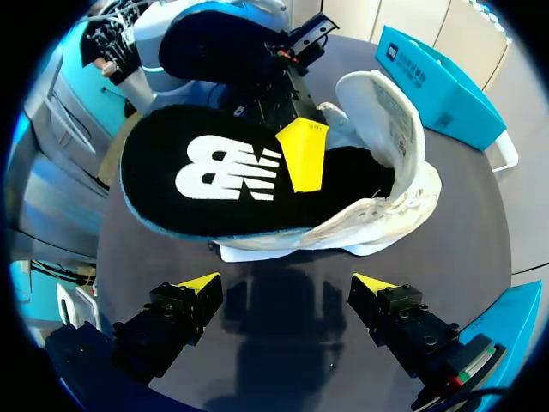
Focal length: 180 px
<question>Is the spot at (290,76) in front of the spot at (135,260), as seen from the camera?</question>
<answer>yes</answer>
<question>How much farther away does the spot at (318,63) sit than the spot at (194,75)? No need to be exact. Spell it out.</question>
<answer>twenty-four centimetres</answer>
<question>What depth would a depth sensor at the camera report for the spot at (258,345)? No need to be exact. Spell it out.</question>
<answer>sixteen centimetres</answer>
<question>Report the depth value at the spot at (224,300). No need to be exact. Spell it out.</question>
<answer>eighteen centimetres</answer>
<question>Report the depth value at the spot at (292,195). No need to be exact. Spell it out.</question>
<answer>ten centimetres</answer>
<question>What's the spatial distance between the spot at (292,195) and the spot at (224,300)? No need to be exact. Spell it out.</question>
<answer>fifteen centimetres</answer>
